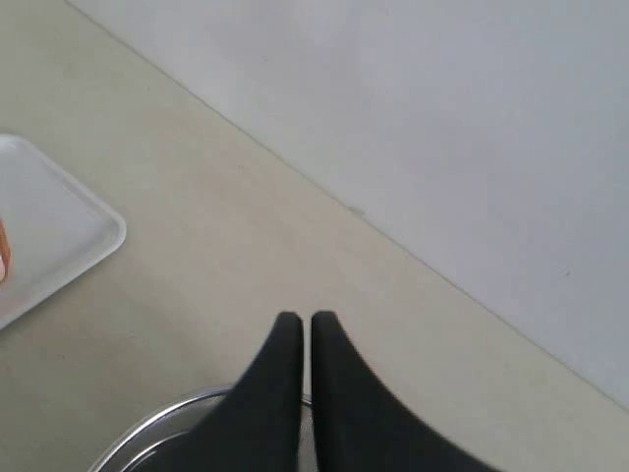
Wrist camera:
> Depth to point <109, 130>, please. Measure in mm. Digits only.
505
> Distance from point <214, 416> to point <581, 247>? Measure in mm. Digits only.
399
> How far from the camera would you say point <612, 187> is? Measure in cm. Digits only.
35.8
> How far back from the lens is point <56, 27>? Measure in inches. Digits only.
23.5
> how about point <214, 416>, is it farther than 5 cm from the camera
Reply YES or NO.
YES
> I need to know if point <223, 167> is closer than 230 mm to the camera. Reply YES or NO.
NO
